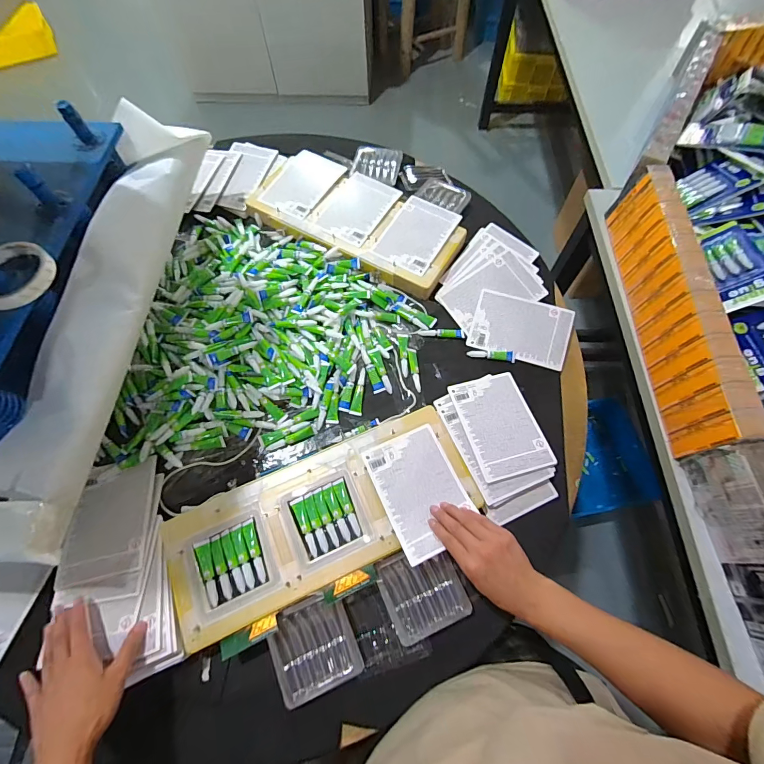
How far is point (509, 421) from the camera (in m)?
0.609
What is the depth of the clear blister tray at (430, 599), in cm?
51.7
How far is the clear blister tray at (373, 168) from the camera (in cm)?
84.5
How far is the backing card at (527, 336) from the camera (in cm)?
68.1
